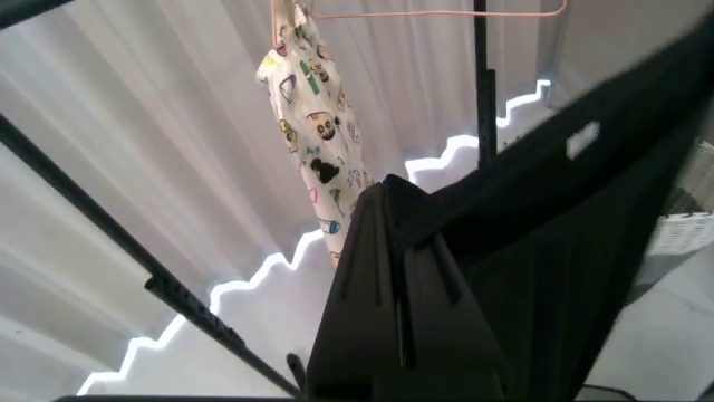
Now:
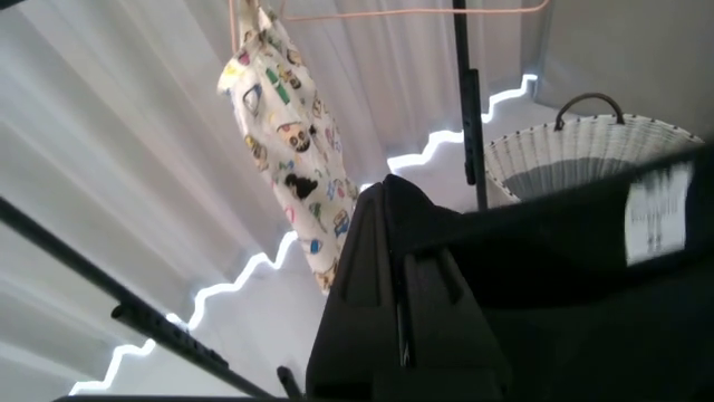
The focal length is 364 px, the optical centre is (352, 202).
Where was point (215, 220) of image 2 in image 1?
[234, 216]
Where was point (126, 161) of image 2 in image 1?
[152, 154]
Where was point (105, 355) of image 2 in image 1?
[121, 346]
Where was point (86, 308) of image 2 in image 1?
[107, 298]
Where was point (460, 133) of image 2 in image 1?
[475, 137]
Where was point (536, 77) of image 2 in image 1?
[549, 83]
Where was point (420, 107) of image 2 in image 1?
[436, 110]
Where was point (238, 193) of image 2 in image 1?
[257, 190]
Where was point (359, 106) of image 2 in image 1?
[378, 108]
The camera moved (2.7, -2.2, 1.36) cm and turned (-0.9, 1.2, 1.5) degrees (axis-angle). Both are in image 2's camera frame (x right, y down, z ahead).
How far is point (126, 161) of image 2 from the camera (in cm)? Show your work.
In image 1: (152, 154)
Lens distortion: small
With the camera's turn undone = (152, 154) rotated by (0.9, -1.2, -1.5) degrees = (140, 153)
Shift in x = 140 - 126 = 14 px
Pixels from centre = 140 - 352 = -212 px
Depth = (focal length * move right - pixels from centre * move ahead) / shift = (364 * 2.7 - (-212) * 1.36) / 14 = (982.8 - (-288.32)) / 14 = 1271.12 / 14 = 90.8 cm
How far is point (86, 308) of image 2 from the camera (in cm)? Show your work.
In image 1: (107, 298)
Lens distortion: small
With the camera's turn undone = (107, 298) rotated by (0.9, -1.2, -1.5) degrees = (99, 300)
Shift in x = 99 - 86 = 13 px
Pixels from centre = 99 - 352 = -253 px
Depth = (focal length * move right - pixels from centre * move ahead) / shift = (364 * 2.7 - (-253) * 1.36) / 13 = (982.8 - (-344.08)) / 13 = 1326.88 / 13 = 102.1 cm
